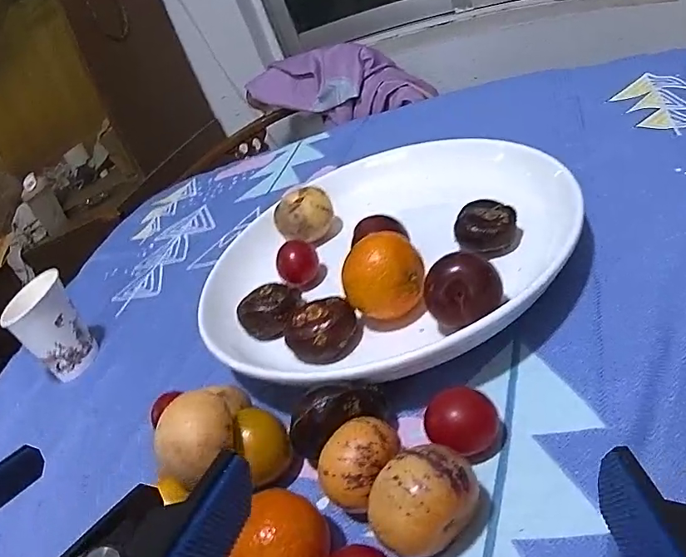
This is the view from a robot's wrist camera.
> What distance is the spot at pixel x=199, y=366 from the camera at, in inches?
13.8 inches
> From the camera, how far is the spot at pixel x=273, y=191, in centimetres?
55.7 centimetres
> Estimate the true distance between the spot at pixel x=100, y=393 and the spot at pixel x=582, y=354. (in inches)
14.1 inches
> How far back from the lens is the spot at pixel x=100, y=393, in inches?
15.0 inches
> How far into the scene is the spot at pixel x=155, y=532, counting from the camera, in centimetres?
8.2 centimetres
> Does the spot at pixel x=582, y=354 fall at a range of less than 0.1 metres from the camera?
nope
